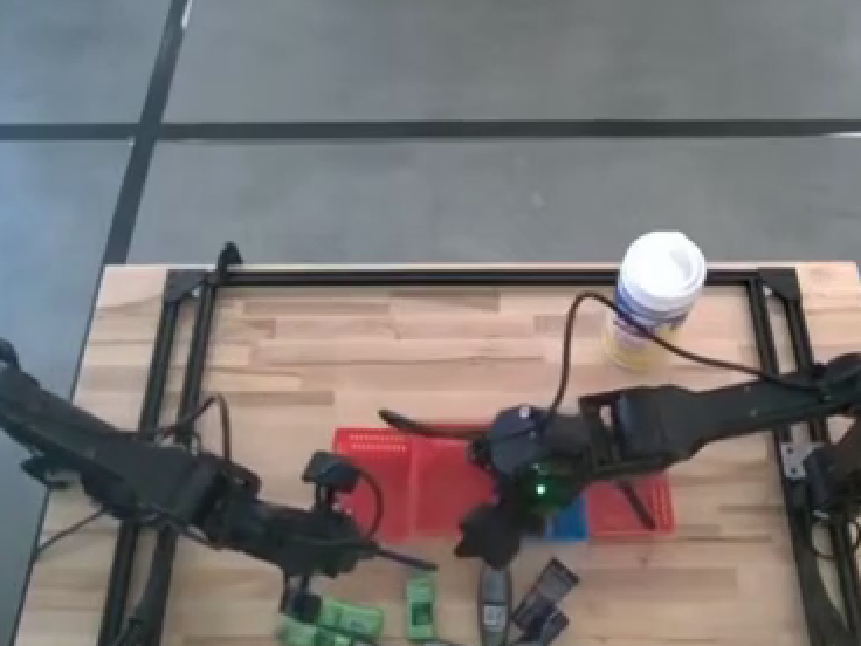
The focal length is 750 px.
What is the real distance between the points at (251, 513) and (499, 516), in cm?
23.3
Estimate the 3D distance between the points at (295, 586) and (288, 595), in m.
0.015
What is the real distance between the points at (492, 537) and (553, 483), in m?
0.082
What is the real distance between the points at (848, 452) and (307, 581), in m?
0.618
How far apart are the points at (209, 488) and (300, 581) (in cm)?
16.4
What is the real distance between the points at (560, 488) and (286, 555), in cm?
26.9
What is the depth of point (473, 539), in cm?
70.8
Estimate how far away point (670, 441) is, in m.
0.661
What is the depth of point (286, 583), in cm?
82.7
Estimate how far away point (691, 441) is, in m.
0.658
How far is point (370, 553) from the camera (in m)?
0.872
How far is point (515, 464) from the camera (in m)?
0.666
